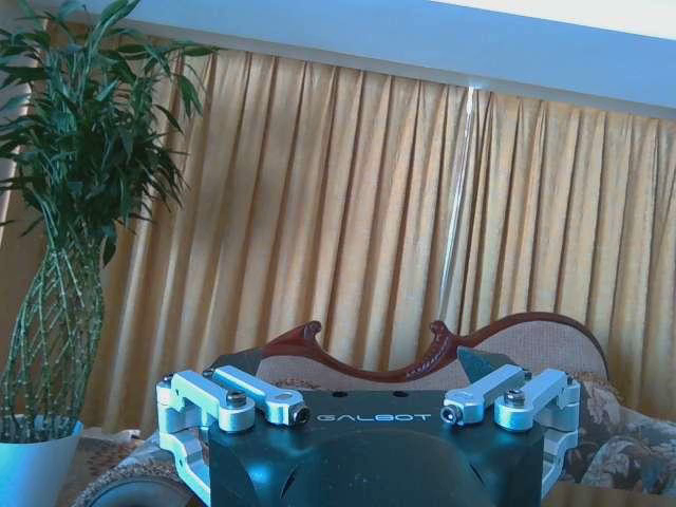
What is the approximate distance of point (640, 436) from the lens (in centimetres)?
150.4

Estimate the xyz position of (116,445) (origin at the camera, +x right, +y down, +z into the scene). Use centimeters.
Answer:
(-122.9, 103.0, 227.9)

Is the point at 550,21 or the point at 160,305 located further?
the point at 160,305

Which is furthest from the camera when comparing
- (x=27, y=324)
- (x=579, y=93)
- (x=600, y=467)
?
(x=579, y=93)

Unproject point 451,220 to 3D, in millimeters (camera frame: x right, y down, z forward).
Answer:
(656, -226, 2431)

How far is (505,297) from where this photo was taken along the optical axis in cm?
247.5

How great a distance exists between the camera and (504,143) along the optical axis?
250.9cm

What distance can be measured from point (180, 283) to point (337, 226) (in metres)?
0.95

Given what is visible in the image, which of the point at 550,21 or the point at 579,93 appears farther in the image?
the point at 579,93

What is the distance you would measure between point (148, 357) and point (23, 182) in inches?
44.90

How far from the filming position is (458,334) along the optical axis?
2412mm

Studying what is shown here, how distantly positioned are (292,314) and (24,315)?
123.3cm

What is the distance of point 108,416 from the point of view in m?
2.29

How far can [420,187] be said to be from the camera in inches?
95.98

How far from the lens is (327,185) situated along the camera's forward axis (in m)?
2.43

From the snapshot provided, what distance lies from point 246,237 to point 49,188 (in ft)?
3.29

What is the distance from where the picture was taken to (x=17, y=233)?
2288 millimetres

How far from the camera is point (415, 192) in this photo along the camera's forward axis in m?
2.44

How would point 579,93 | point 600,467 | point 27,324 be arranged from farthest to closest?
point 579,93, point 27,324, point 600,467

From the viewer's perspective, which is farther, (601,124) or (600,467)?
(601,124)

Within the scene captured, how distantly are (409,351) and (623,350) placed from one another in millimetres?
1301

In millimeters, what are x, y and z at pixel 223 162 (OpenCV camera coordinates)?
(-671, -560, 2405)

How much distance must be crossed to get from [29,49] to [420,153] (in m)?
1.94
